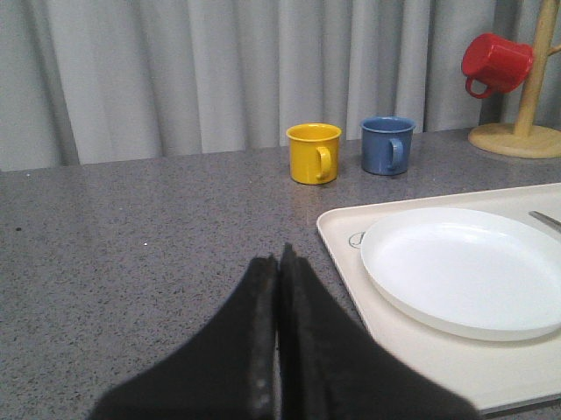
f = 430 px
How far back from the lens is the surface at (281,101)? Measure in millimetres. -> 722 millimetres
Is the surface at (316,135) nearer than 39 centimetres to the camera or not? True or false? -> false
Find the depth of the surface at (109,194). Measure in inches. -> 23.2 inches
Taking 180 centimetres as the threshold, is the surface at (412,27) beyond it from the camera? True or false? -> false
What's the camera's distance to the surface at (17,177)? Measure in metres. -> 0.662 metres
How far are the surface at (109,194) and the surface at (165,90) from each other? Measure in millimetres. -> 209 millimetres
